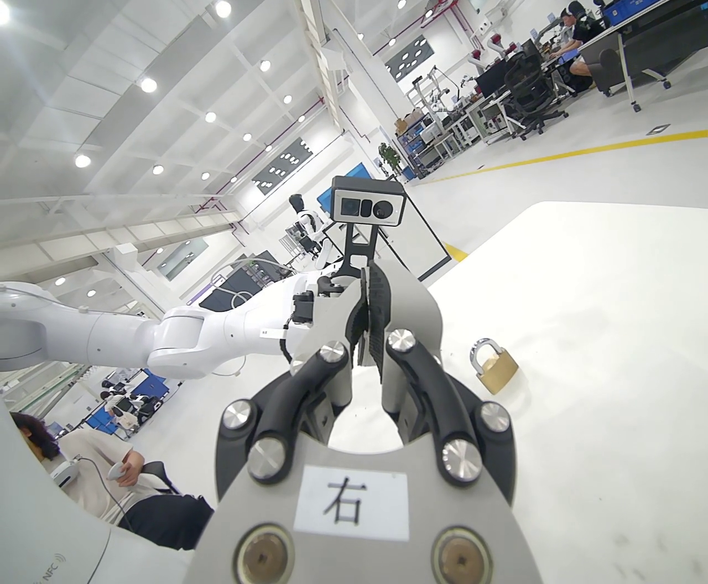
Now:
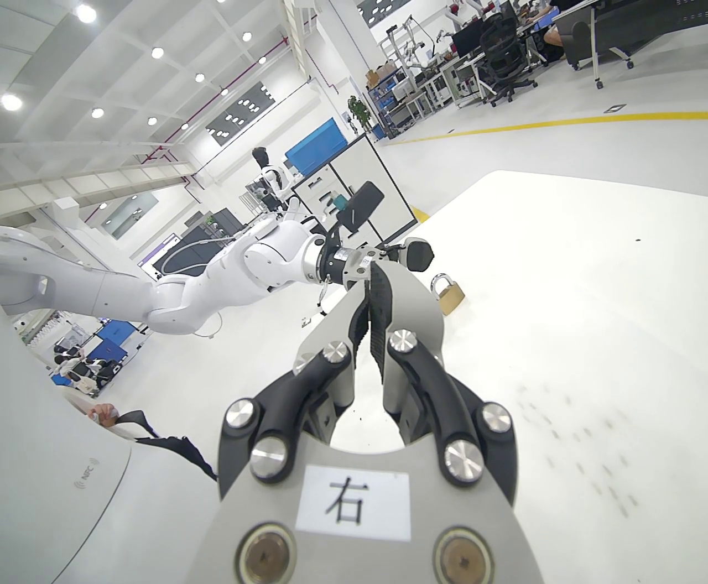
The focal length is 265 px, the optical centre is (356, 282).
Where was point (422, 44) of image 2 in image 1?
[447, 90]
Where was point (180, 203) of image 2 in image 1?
[227, 247]
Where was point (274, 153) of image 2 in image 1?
[309, 199]
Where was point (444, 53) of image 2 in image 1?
[469, 96]
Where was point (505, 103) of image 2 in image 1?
[536, 135]
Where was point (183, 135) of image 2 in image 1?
[232, 187]
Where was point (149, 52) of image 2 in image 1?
[203, 117]
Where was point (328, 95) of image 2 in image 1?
[360, 145]
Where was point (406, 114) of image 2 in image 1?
[435, 155]
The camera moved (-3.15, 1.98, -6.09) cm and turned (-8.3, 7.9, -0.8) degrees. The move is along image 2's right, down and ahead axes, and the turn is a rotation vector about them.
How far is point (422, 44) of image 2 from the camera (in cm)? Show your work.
Match in image 1: (447, 90)
Lens distortion: too large to triangulate
Depth by eye ≈ 517.2 cm
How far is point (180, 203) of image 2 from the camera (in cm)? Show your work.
Match in image 1: (227, 247)
Lens distortion: too large to triangulate
Depth by eye ≈ 595.1 cm
